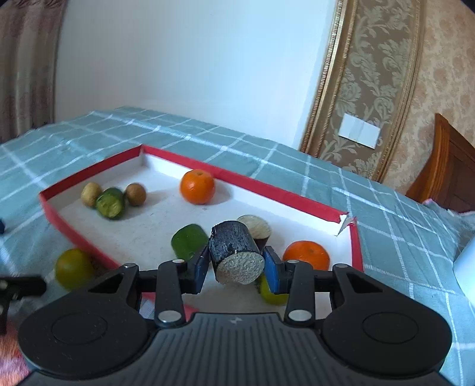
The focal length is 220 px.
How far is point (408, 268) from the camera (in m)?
0.238
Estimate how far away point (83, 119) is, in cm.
47.9
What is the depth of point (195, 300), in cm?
15.9
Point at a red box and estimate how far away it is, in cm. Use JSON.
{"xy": [267, 190], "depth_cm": 27.9}
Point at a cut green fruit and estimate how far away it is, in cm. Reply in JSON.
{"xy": [110, 202], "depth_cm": 19.8}
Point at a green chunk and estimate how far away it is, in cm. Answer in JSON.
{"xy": [189, 241], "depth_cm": 17.2}
